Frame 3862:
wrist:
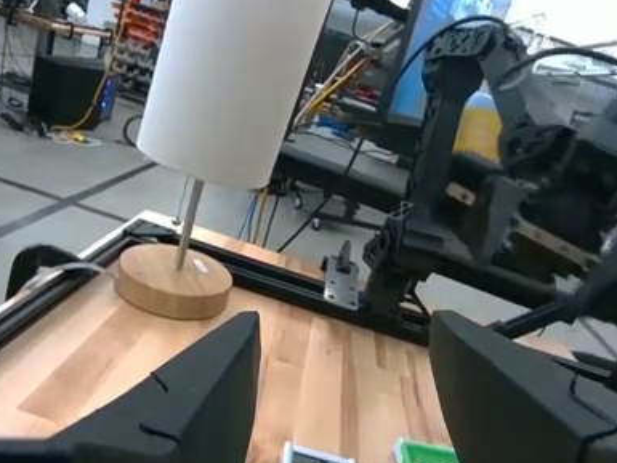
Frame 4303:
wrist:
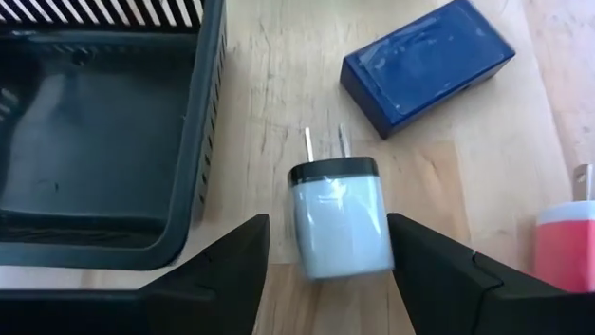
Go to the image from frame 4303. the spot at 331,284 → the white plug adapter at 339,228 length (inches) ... 1.2
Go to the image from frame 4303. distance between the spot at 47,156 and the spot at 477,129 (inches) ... 6.9
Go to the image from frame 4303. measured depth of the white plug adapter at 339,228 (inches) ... 3.5
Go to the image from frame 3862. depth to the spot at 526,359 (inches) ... 3.1
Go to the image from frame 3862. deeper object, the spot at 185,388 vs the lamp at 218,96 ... lamp at 218,96
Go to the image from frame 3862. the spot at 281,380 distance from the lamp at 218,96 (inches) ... 11.5
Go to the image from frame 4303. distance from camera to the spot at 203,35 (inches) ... 3.1
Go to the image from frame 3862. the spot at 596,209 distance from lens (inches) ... 14.1
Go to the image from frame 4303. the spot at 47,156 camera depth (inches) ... 4.9
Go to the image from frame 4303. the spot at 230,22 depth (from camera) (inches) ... 5.7
